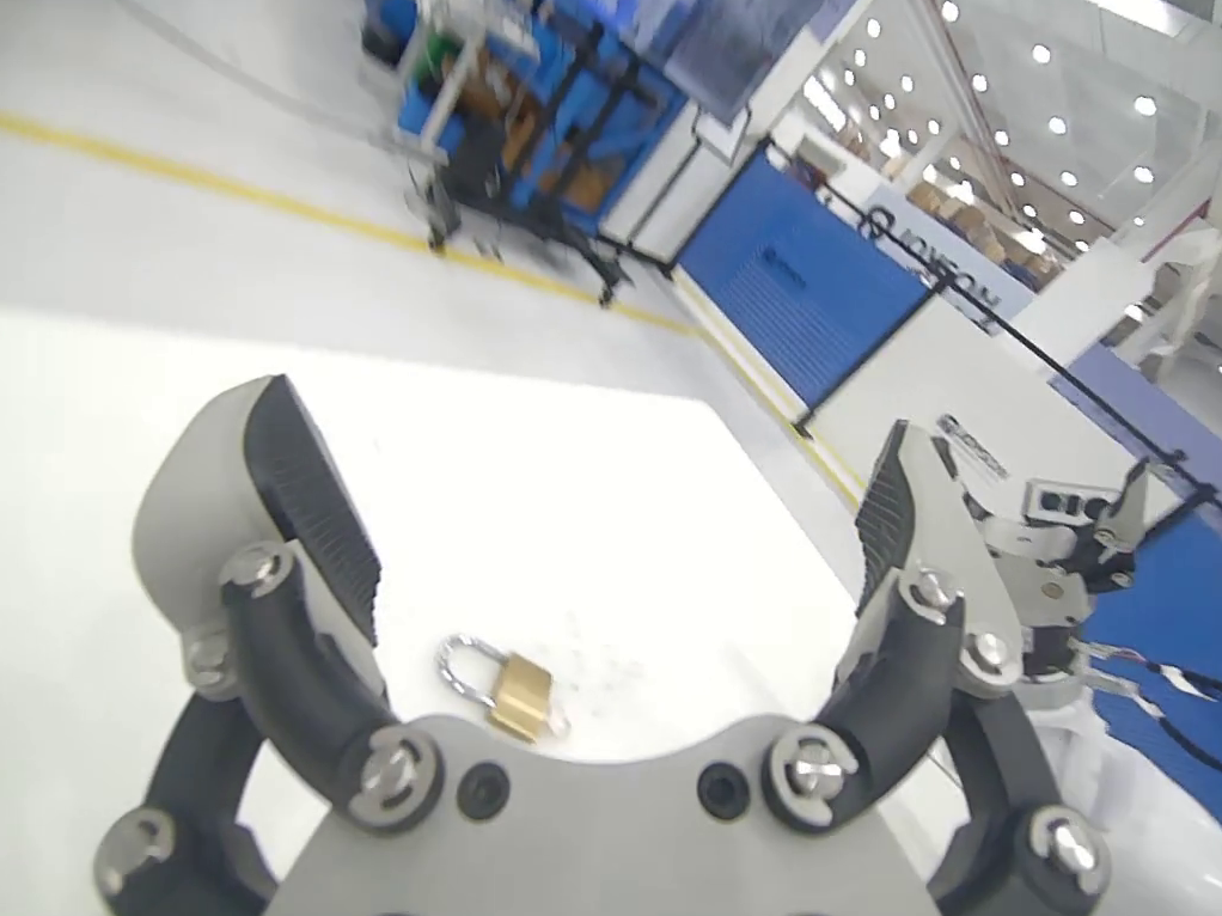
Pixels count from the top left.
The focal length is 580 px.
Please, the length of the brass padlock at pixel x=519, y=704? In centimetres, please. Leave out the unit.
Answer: 7.9
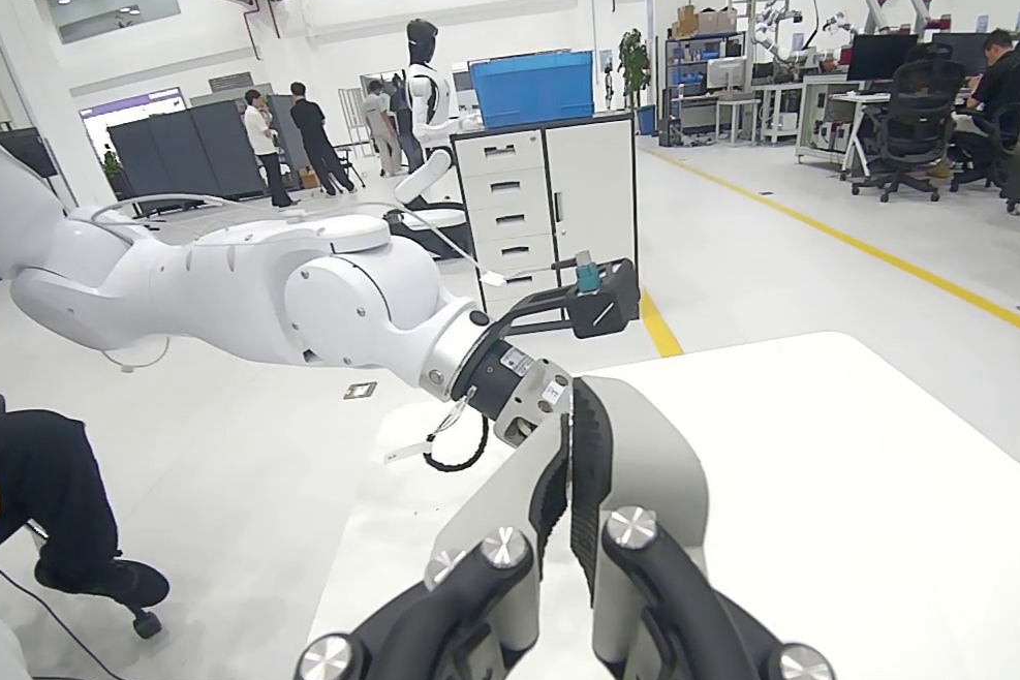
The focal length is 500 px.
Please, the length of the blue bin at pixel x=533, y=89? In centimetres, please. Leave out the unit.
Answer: 48.9
